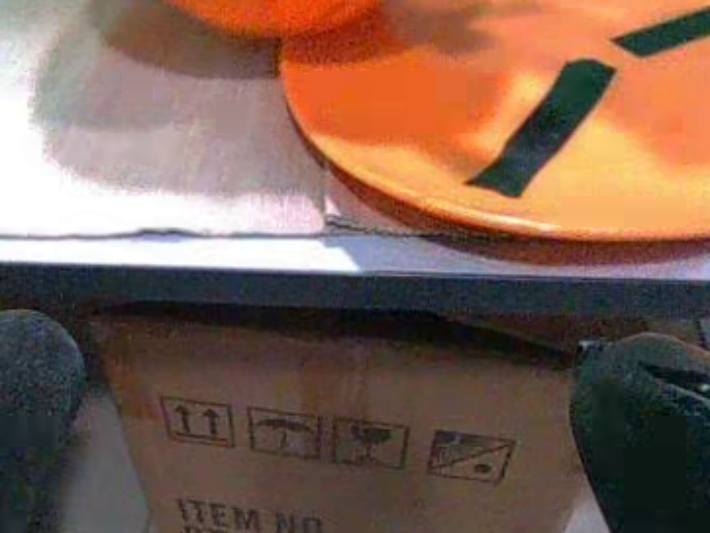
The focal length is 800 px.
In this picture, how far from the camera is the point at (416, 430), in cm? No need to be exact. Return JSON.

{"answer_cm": 52}

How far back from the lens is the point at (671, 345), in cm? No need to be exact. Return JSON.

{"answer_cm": 9}

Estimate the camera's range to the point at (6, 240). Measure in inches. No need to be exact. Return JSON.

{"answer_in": 10}

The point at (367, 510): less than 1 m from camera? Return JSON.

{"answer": true}

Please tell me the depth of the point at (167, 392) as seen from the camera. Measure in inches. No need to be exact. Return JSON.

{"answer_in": 21}

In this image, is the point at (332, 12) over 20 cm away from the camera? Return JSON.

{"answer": true}

